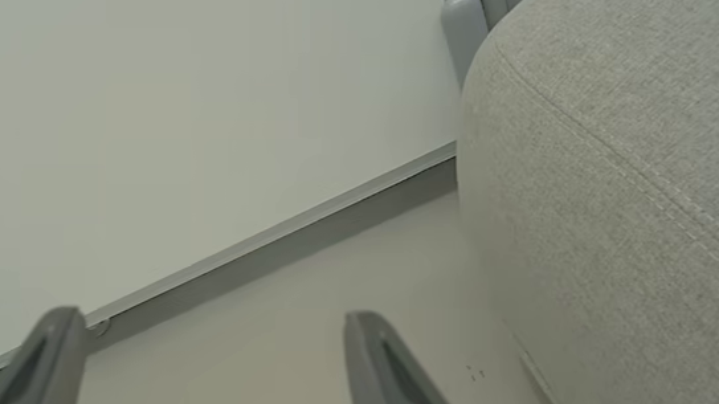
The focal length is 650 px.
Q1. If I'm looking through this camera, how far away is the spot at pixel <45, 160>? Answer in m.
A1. That's 0.66m.

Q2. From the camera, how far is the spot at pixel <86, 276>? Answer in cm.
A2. That's 75cm.

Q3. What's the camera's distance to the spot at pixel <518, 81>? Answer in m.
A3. Estimated at 0.40m.

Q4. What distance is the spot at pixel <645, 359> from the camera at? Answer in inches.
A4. Maybe 12in.

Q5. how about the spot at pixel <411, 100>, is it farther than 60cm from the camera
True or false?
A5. true

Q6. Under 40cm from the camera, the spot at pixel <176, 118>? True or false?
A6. false

